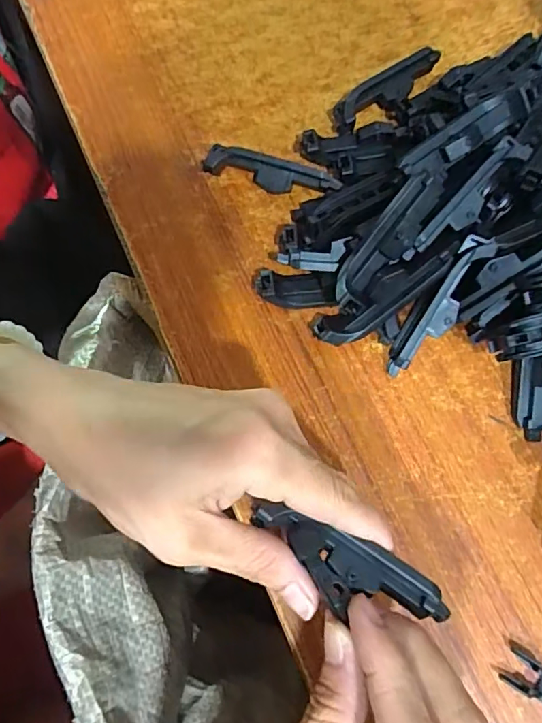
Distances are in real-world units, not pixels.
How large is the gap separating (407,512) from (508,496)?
4.7 cm

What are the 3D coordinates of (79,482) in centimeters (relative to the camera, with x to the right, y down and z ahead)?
(-6.3, 4.0, 16.8)

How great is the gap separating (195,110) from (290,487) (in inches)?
9.76

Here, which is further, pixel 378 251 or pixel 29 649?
pixel 29 649

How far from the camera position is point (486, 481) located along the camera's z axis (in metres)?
0.234

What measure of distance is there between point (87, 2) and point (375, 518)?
14.71 inches

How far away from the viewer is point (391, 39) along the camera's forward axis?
32.2 centimetres

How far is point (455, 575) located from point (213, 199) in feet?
0.749

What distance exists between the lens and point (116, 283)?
33.7cm

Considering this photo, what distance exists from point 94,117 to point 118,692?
1.048 feet

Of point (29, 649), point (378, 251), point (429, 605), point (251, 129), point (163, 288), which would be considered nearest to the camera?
point (429, 605)

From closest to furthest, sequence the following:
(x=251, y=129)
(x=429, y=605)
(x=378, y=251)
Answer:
(x=429, y=605) < (x=378, y=251) < (x=251, y=129)

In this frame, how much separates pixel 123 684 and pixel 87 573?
2.30 inches

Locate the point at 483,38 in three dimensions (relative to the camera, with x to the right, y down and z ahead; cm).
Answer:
(13.4, -20.3, 31.9)

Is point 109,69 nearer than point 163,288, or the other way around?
point 163,288

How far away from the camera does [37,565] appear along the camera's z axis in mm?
249

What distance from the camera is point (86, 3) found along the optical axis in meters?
0.340

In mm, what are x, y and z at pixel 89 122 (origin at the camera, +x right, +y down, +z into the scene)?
(-109, -144, 306)

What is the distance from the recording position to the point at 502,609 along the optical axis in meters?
0.218

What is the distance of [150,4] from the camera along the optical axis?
1.103 ft

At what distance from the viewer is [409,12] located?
1.082 ft

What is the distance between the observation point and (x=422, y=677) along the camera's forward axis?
15.3 centimetres

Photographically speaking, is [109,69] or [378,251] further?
[109,69]
